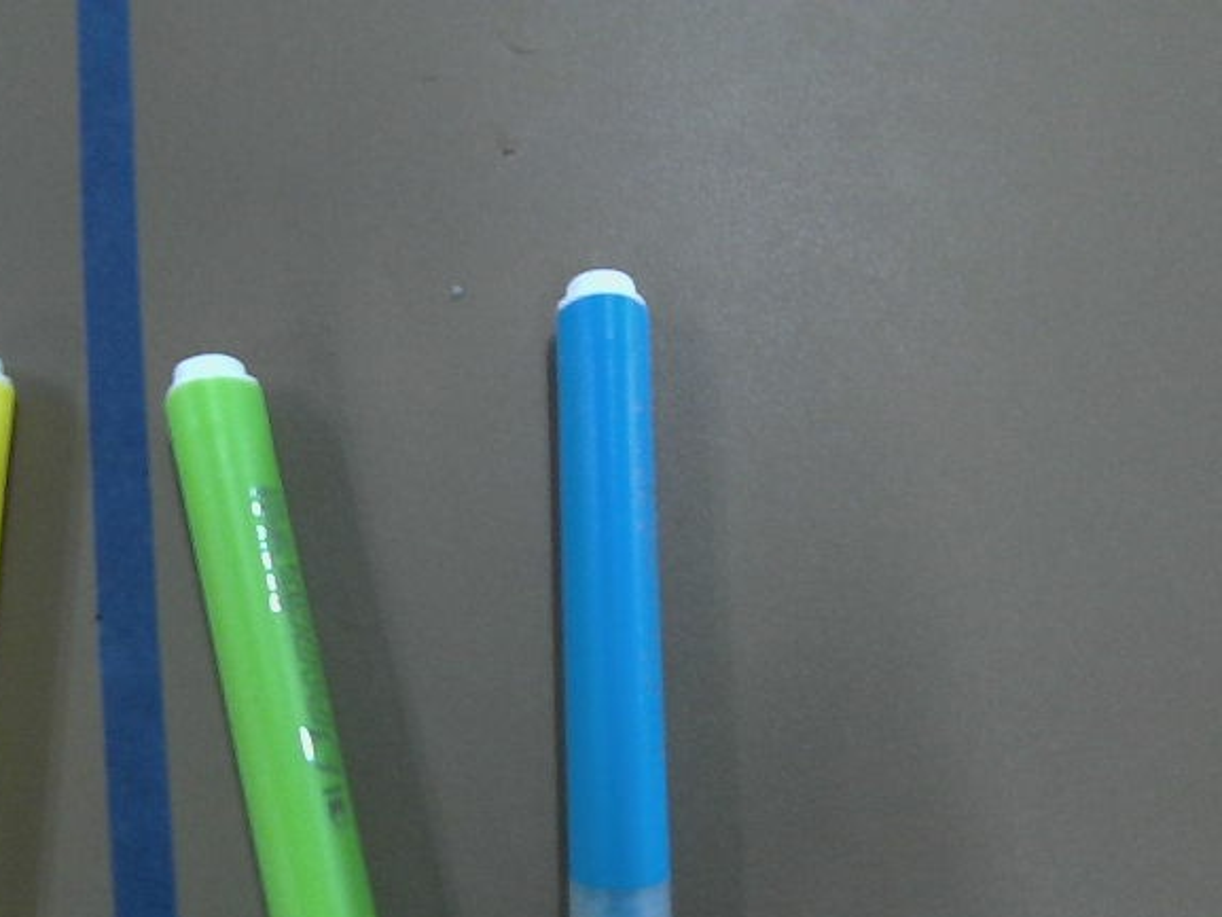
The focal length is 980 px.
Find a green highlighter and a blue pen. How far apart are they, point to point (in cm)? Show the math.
Green highlighter: pixel (316, 884), depth ~ 14.0 cm
Blue pen: pixel (613, 619), depth ~ 14.4 cm
Difference in the image plane ~ 5.7 cm
Depth difference = 14.4 - 14.0 = 0.4 cm
Distance = sqrt(difference in the image plane**2 + depth difference**2) = sqrt(5.7**2 + 0.4**2) = 5.7 cm
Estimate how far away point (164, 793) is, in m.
0.16
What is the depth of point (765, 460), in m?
0.17
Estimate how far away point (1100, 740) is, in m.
0.16
